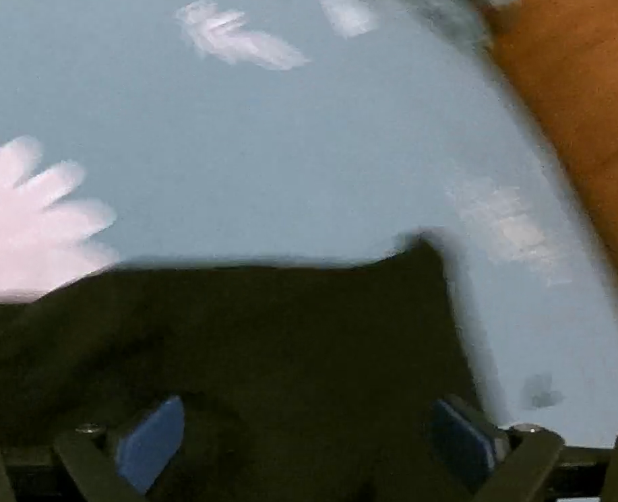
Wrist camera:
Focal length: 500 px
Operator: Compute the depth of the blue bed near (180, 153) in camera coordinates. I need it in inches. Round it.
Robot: Its depth is about 11 in.
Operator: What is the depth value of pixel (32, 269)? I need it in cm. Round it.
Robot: About 19 cm.
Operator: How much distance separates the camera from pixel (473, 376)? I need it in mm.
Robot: I'd say 337 mm.
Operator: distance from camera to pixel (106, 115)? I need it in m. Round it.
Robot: Maybe 0.26 m.
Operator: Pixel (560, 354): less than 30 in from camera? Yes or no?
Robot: yes
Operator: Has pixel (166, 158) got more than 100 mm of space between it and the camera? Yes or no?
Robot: yes
